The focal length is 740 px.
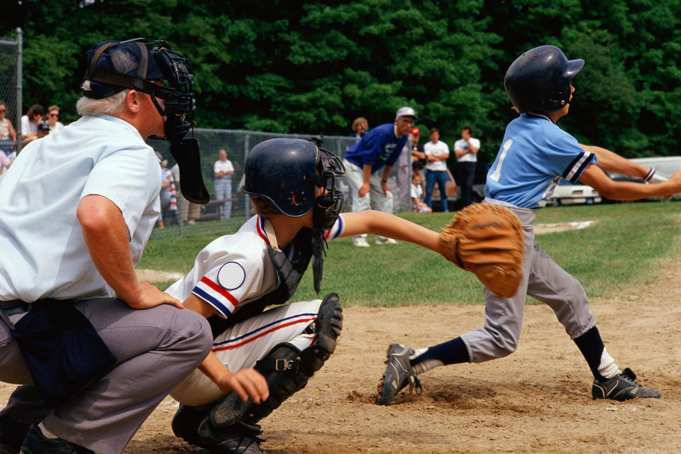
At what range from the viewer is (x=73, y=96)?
23.0m

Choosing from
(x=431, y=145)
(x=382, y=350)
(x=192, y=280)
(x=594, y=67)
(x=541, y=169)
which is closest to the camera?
(x=192, y=280)

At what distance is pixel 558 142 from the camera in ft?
13.9

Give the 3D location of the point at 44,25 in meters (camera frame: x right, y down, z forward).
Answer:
(-9.77, -6.66, 24.28)

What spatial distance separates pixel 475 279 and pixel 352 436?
574 centimetres

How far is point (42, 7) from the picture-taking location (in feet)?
79.6

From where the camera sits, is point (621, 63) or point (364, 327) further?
point (621, 63)

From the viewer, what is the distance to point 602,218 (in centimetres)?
1742

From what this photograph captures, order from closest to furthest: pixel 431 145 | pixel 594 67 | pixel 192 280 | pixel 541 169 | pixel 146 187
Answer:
pixel 146 187, pixel 192 280, pixel 541 169, pixel 431 145, pixel 594 67

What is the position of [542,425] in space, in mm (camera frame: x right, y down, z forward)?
(1065, 1046, 3885)

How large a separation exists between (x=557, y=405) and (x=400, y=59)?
2569 cm

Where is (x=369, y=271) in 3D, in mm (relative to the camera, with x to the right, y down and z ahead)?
(391, 588, 9766)

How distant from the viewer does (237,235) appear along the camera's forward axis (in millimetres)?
3244

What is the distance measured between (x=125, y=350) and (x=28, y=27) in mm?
24194

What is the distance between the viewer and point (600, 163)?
14.9 ft

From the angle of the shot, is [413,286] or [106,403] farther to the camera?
[413,286]

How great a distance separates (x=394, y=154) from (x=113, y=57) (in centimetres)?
927

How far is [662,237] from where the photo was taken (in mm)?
12250

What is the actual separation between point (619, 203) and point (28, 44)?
20.7m

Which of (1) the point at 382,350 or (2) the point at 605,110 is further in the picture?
(2) the point at 605,110

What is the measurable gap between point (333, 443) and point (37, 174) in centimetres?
185

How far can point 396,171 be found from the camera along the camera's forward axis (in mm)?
21516

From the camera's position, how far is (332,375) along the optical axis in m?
5.06
